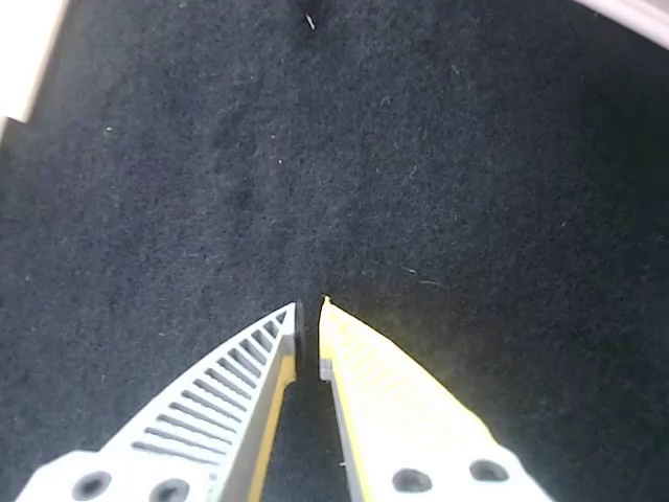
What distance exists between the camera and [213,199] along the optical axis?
0.463 feet

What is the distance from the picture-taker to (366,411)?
0.283 ft

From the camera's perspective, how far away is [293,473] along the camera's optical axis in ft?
0.440

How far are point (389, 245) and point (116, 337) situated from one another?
8.4 cm

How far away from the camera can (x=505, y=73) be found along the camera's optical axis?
0.463ft

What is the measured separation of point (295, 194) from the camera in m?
0.140

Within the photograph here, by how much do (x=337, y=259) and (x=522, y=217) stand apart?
55 mm

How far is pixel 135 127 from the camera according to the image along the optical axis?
5.69 inches

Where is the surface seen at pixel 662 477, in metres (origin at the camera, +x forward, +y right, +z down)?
(0.129, 0.093, 0.064)

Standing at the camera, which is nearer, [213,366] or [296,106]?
[213,366]

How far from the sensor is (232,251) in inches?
5.50

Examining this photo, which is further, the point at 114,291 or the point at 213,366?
the point at 114,291

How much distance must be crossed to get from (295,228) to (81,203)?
0.213ft

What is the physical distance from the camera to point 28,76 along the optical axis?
147 millimetres

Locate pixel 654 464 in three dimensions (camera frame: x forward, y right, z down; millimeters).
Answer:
(130, 91, 60)

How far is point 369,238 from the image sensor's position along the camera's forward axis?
13.8 centimetres

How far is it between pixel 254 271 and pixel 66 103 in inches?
3.08

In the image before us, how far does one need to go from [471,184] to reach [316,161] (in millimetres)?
46

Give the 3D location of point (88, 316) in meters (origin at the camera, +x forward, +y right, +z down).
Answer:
(0.140, -0.069, 0.021)

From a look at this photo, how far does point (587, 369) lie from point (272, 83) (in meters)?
0.123

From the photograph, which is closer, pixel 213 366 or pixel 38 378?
pixel 213 366
